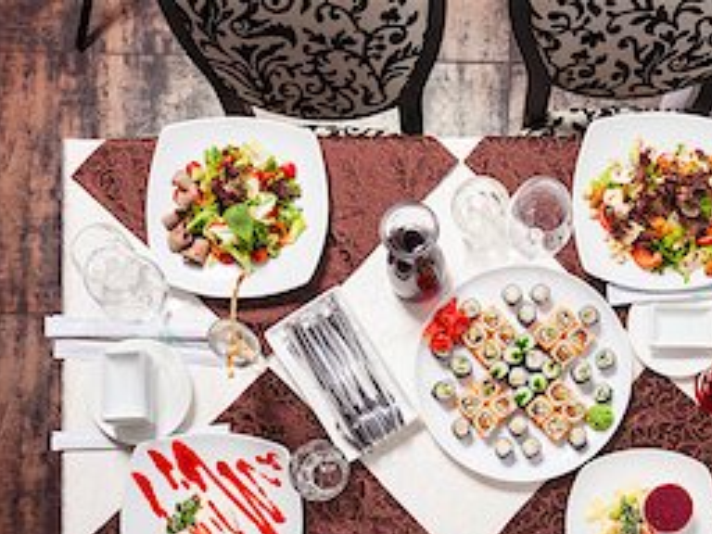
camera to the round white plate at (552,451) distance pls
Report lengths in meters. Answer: about 2.689 m
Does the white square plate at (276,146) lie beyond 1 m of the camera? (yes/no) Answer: yes
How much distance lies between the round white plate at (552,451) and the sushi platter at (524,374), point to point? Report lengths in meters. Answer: about 0.123 m
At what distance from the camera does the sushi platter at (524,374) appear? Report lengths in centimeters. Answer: about 268.2 cm
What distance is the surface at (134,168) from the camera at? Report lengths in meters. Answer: about 2.677 m
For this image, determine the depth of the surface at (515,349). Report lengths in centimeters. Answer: about 268.1 cm
